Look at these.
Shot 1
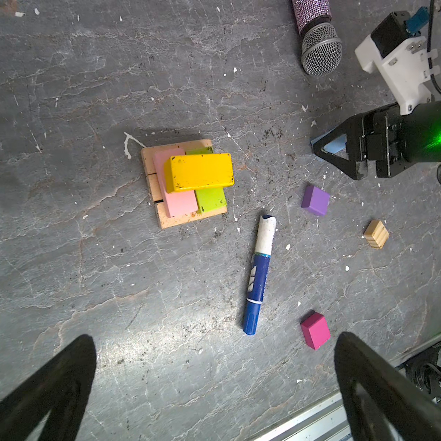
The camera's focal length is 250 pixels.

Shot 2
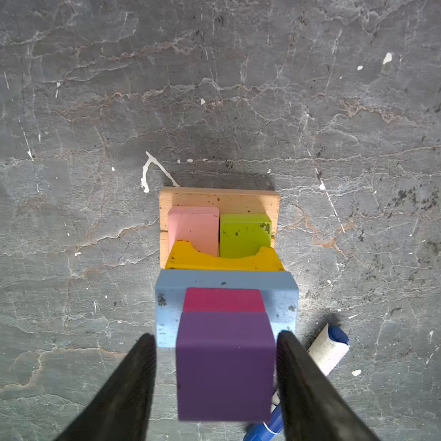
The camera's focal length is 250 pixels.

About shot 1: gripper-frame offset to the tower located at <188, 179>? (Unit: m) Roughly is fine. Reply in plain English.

The move that takes the tool tip to the tower located at <188, 179>, in its own frame, is 0.02 metres to the left, 0.01 metres up and 0.14 metres forward.

